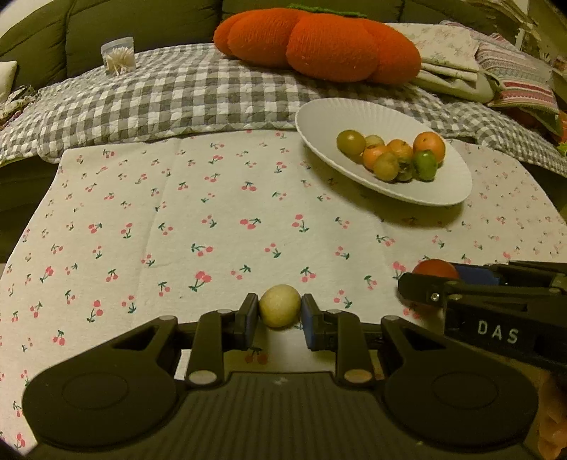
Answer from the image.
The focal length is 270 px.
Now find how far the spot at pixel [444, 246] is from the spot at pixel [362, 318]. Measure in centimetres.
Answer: Roughly 11 cm.
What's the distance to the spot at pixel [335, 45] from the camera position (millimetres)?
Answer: Somewhere near 262 mm.
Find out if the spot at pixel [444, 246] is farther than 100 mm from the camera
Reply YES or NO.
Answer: YES
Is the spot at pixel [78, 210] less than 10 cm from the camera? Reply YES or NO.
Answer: NO
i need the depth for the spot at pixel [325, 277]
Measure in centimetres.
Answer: The spot at pixel [325, 277] sits about 18 cm away.
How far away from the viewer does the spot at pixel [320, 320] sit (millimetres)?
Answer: Somewhere near 109 mm.
